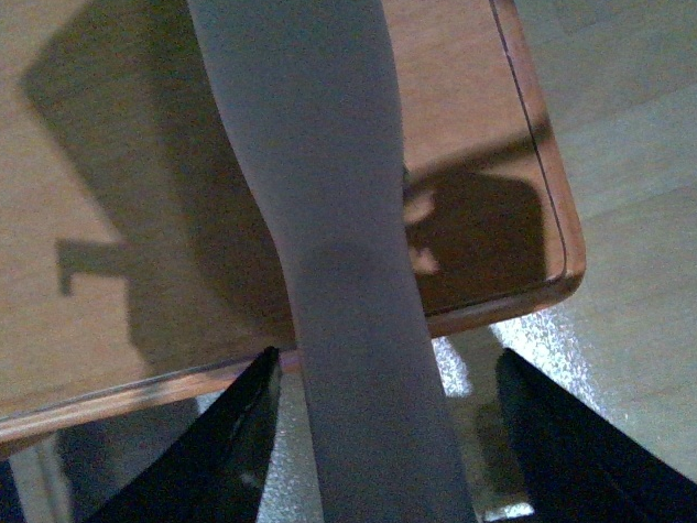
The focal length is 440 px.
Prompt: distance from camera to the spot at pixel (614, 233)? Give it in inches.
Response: Roughly 23.3 inches.

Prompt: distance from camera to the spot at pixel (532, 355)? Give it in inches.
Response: Roughly 23.7 inches.

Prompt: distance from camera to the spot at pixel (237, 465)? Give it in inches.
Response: Roughly 3.0 inches.

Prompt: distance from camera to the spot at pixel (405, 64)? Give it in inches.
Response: Roughly 5.5 inches.

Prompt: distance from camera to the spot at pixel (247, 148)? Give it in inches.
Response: Roughly 4.0 inches.

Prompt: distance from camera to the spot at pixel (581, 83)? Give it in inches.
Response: Roughly 24.1 inches.

